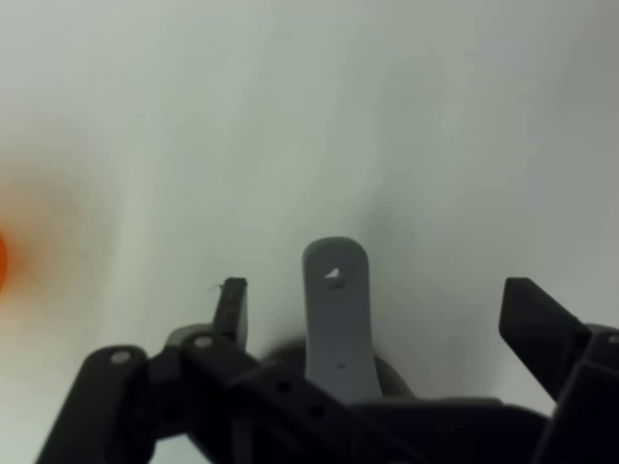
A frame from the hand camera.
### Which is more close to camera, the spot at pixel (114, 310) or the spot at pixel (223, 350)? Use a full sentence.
From the camera's viewpoint, the closer of the spot at pixel (114, 310) and the spot at pixel (223, 350) is the spot at pixel (223, 350).

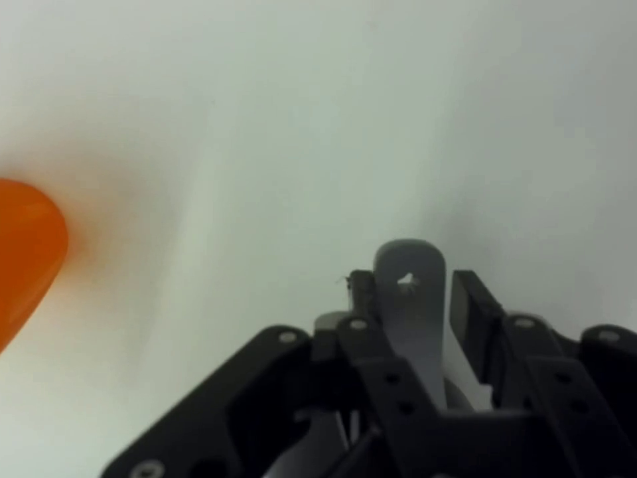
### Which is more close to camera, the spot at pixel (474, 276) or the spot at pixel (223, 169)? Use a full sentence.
From the camera's viewpoint, the closer of the spot at pixel (474, 276) and the spot at pixel (223, 169) is the spot at pixel (474, 276).

